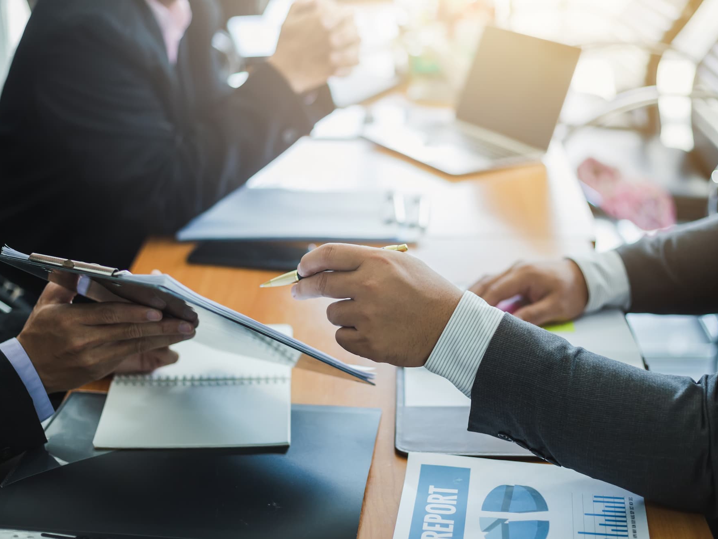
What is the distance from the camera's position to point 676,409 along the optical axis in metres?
0.68

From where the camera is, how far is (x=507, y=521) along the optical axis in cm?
69

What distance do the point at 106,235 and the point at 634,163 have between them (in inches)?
62.8

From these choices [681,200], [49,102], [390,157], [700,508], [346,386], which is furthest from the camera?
[681,200]

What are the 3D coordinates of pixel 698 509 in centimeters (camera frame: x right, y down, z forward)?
(35, 25, 69)

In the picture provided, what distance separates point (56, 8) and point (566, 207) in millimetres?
1072

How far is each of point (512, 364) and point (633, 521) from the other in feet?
0.66

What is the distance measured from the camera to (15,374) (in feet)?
2.62

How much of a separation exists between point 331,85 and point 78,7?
0.83 m

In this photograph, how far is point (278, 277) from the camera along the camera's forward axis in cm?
75

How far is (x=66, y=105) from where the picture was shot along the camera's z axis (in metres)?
1.22

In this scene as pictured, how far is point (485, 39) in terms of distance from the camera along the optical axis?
1.67 metres

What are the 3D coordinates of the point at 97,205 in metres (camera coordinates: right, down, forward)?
(-0.52, -0.13, 1.31)

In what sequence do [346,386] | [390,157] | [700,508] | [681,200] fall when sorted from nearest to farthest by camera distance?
[700,508] < [346,386] < [390,157] < [681,200]

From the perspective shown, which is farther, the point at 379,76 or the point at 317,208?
the point at 379,76

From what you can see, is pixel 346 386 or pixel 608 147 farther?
pixel 608 147

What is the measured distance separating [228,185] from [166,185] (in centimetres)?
13

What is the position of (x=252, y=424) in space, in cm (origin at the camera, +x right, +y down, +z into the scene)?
(-13, 20, 83)

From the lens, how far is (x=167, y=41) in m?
1.48

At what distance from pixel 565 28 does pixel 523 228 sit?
94.7 inches

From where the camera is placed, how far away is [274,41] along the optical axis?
2094 millimetres

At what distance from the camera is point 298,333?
3.35 ft
